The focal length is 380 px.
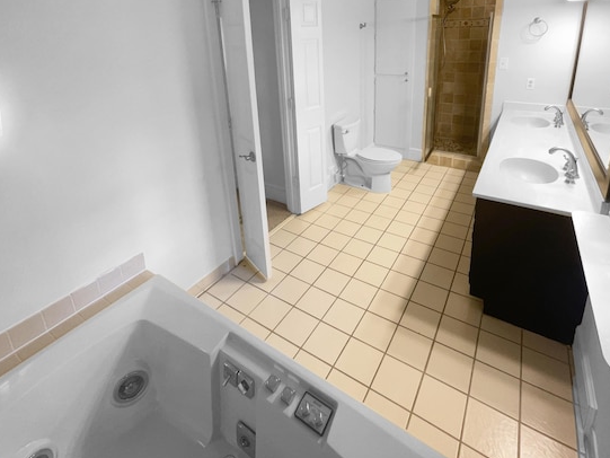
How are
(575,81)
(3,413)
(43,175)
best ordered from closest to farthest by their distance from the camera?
(3,413) → (43,175) → (575,81)

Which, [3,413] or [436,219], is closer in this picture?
[3,413]

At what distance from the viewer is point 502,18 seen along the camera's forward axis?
12.3 feet

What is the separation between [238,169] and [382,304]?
4.24 feet

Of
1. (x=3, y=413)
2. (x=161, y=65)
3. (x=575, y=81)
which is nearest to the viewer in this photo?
(x=3, y=413)

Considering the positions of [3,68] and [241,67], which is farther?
[241,67]

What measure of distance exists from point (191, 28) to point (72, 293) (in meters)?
1.52

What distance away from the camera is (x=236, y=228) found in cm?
274

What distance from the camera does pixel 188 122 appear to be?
7.16 ft

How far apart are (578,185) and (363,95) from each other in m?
2.73

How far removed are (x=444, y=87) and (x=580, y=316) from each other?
3926 millimetres

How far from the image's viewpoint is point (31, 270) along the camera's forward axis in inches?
62.5

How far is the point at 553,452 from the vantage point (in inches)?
64.2

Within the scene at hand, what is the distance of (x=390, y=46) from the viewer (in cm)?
429

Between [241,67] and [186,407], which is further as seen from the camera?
[241,67]

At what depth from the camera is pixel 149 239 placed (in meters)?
2.13

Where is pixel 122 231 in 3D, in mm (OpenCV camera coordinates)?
(-966, 14, 1961)

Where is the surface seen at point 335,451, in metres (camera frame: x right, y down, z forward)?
(0.09, 0.66, 1.16)

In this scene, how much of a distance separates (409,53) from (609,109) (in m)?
2.61

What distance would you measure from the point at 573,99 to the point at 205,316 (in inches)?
136

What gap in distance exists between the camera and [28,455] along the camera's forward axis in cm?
138

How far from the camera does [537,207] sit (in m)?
1.94

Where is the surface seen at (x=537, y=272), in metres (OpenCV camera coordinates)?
(1.21, 0.22, 2.07)
